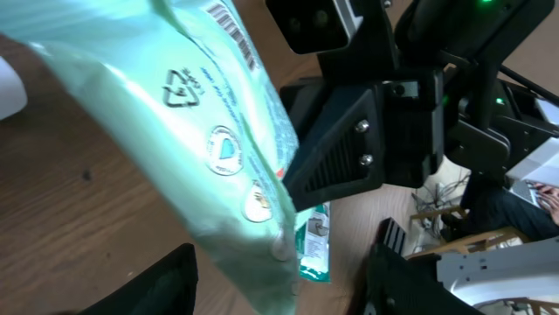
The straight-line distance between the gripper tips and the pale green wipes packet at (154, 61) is 0.07 metres.
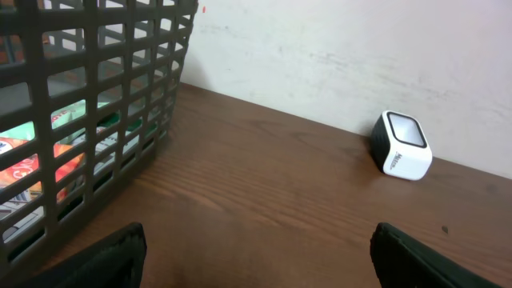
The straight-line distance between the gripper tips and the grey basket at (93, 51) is 0.15 metres.
